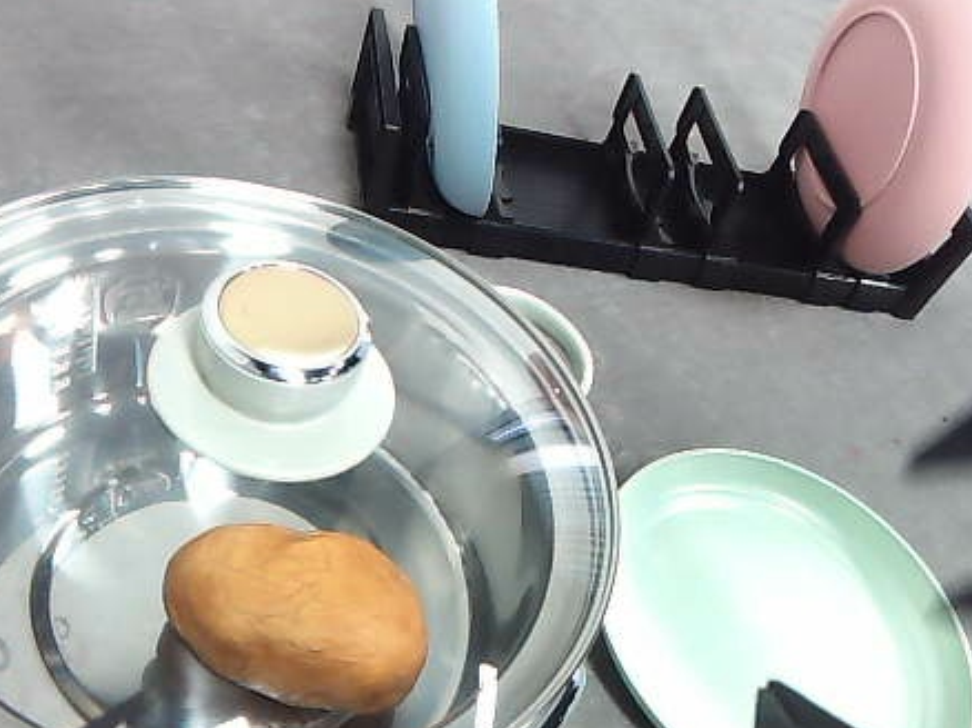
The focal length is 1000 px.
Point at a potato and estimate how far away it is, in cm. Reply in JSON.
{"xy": [305, 618], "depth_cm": 32.8}
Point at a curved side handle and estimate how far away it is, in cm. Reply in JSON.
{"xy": [531, 307], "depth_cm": 42.5}
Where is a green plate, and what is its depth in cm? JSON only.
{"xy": [760, 573], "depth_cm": 54.1}
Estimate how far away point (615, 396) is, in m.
0.594
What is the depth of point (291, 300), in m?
0.282
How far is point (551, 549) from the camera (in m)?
0.350
